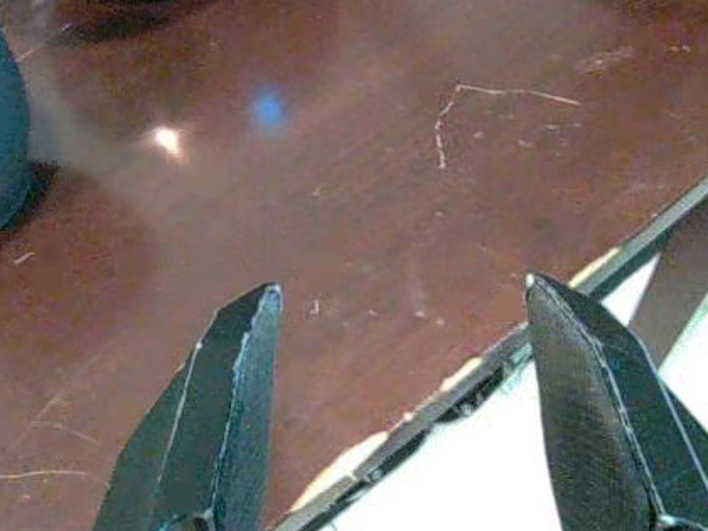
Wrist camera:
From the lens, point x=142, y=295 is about 0.229 meters away.
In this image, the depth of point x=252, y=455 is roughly 0.087 meters.
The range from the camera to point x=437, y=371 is 0.202 meters.
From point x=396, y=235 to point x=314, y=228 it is 0.028 meters.
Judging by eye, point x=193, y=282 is 0.229 meters from the camera.
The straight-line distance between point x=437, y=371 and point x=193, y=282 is 0.086 meters.
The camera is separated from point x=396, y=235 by 0.227 meters.
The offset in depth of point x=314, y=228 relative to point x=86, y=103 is -0.049 meters.
